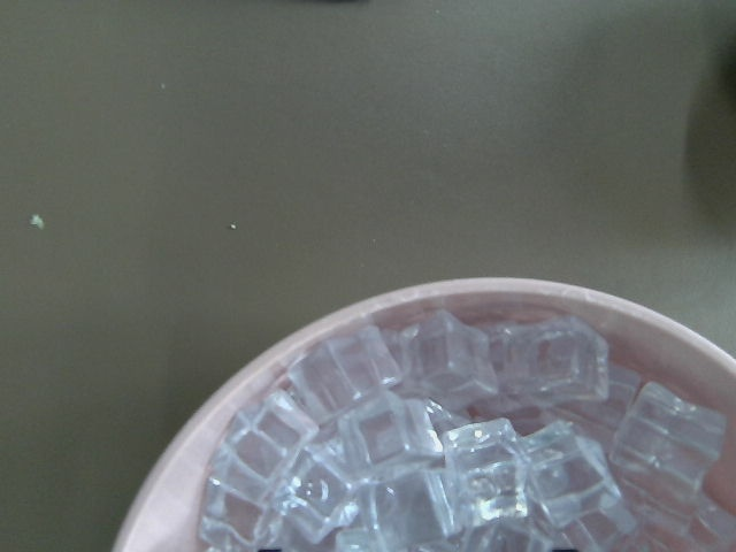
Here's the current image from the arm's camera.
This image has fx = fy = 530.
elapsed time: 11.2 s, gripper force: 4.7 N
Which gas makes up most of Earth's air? Nitrogen
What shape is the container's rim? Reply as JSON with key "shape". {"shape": "round"}
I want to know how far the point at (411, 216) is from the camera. Roughly 23.2 cm
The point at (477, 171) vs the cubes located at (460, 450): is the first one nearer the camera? No
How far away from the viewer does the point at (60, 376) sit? Roughly 22.8 cm
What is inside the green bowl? The bowl is pink; it holds clear cubes.
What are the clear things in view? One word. Cubes
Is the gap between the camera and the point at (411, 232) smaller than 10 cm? No
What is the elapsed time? 11.2 s
